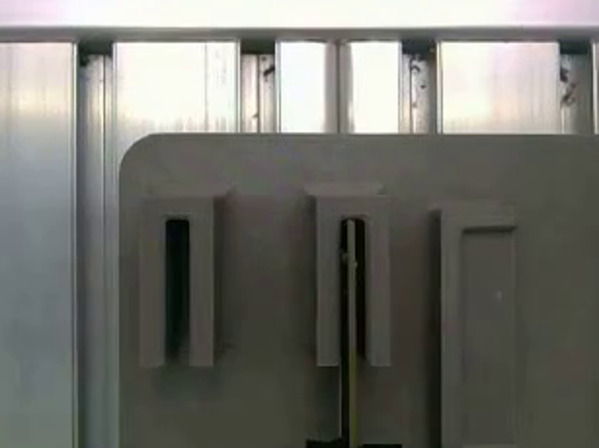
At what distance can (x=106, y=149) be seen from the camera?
0.189 metres

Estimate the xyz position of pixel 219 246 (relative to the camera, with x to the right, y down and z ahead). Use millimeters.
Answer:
(-18, 5, 177)

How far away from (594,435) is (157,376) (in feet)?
0.342

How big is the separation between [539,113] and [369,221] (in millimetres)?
58

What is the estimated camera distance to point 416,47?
0.626ft

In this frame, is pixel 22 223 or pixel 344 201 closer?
pixel 344 201

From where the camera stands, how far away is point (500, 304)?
0.574 feet

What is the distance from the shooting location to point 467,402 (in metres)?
0.175

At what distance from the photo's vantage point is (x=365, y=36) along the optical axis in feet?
0.623

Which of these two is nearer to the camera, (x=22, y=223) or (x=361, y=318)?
(x=361, y=318)

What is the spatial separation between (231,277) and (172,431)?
38 millimetres

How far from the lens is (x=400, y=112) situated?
19.0cm

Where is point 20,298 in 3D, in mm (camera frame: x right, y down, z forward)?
(-67, 18, 188)

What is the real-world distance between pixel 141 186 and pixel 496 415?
9.6cm

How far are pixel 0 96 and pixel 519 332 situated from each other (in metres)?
0.137

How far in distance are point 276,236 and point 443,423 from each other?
0.184 feet

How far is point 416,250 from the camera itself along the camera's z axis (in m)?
0.181

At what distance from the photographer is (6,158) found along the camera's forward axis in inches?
7.37

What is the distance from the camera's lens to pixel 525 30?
191 mm

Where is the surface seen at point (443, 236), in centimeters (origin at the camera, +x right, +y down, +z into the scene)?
(3.2, 0.3, 17.3)
